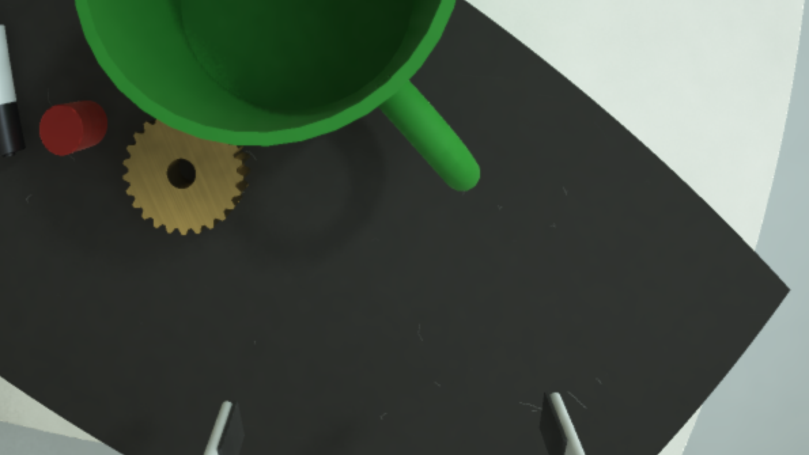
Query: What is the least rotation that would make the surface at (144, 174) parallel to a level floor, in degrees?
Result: 0°
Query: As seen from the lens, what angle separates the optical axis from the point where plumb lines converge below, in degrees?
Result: 16°
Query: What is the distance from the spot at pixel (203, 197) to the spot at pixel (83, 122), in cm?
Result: 5.0cm
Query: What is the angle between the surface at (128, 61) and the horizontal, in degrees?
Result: 90°
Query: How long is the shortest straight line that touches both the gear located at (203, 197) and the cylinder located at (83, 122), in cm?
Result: 1.5cm
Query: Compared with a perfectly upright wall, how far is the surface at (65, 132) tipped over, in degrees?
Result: 90°
